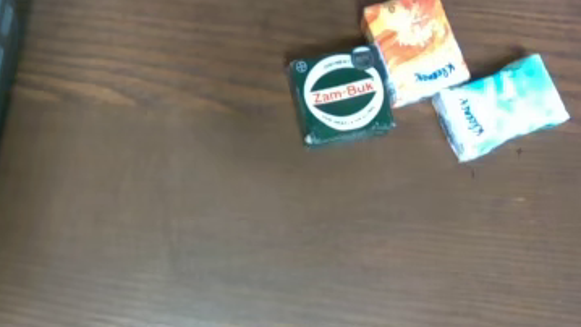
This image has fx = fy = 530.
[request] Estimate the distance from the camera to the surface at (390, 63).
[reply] About 15.5 inches
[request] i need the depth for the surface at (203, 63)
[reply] About 16.0 inches
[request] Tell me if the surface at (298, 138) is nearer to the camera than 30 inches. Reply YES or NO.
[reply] YES
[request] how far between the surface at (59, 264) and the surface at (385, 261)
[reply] About 9.5 inches
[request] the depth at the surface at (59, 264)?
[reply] About 14.4 inches
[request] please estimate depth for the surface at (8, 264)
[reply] About 14.3 inches
